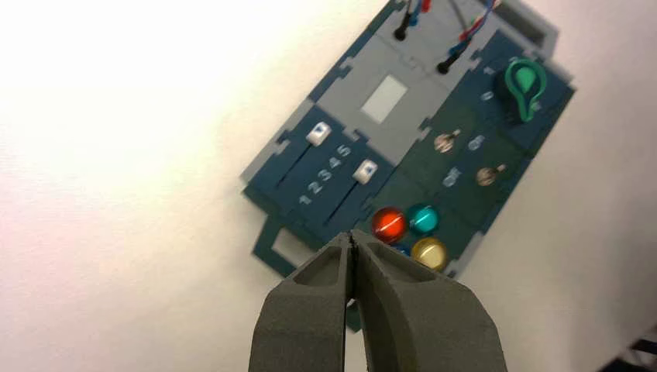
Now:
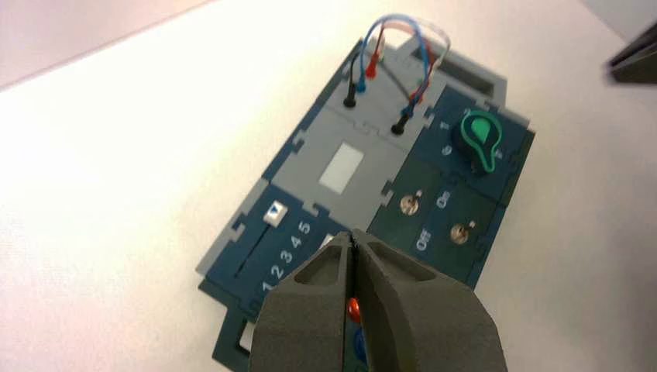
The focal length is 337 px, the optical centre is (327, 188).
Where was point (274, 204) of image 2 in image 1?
[318, 125]
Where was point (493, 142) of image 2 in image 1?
[533, 93]
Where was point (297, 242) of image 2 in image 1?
[335, 163]
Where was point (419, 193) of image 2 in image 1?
[456, 132]
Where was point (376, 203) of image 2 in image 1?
[412, 137]
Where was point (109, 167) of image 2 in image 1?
[151, 72]
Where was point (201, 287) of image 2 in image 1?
[243, 193]
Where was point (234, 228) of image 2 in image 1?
[278, 142]
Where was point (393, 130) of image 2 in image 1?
[439, 69]
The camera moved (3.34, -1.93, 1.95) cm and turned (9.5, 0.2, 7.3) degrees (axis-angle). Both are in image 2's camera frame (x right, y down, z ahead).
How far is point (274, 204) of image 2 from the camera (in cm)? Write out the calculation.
Match in image 1: (318, 125)
Lens distortion: small
With the camera's turn undone = (318, 125) rotated by (-9.5, -0.2, -7.3) degrees = (313, 183)
Shift in x = 313 - 274 = 39 px
Pixels from centre = 313 - 327 = -14 px
Depth = (focal length * move right - pixels from centre * move ahead) / shift = (337 * 3.34 - (-14) * 1.95) / 39 = (1125.58 - (-27.3)) / 39 = 1152.88 / 39 = 29.6 cm
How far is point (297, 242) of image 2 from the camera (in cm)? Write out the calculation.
Match in image 1: (335, 163)
Lens distortion: small
With the camera's turn undone = (335, 163) rotated by (-9.5, -0.2, -7.3) degrees = (334, 218)
Shift in x = 334 - 297 = 37 px
Pixels from centre = 334 - 327 = 7 px
Depth = (focal length * move right - pixels from centre * move ahead) / shift = (337 * 3.34 - 7 * 1.95) / 37 = (1125.58 - 13.65) / 37 = 1111.93 / 37 = 30.1 cm
